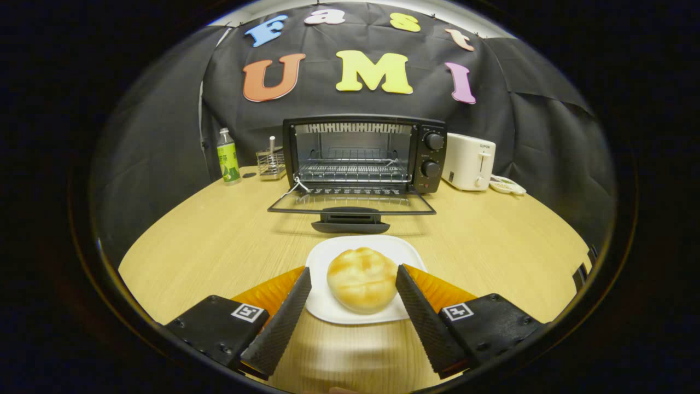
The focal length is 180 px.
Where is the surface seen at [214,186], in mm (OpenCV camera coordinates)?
(-467, -68, 463)

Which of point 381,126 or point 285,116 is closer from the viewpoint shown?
point 381,126

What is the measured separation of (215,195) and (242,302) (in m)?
0.476

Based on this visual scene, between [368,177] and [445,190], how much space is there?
0.199 meters

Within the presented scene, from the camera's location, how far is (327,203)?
0.350 m

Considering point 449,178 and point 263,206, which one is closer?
point 263,206

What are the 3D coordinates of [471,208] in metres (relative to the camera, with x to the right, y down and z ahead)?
(0.252, 0.012, 0.328)

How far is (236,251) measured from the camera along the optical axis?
22.0 centimetres

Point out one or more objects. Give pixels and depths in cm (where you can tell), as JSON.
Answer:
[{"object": "green drink bottle", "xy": [228, 156], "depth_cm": 41.2}, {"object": "wire holder", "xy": [271, 163]}, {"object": "white pop-up toaster", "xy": [468, 162], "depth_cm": 36.4}, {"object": "black toaster oven", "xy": [365, 153], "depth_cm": 53.6}, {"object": "wire rack", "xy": [353, 171]}, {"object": "small dish", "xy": [507, 186], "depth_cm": 41.3}]

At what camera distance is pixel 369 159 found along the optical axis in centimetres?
51.7

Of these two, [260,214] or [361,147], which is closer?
[260,214]

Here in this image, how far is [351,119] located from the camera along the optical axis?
28.9 centimetres

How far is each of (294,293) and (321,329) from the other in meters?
0.075

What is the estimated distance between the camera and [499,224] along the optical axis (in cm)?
27.1

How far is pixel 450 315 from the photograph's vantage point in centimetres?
6.1

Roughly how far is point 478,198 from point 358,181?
0.304m

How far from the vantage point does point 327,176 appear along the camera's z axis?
0.391 metres

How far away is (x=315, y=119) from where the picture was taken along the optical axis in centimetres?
28.9
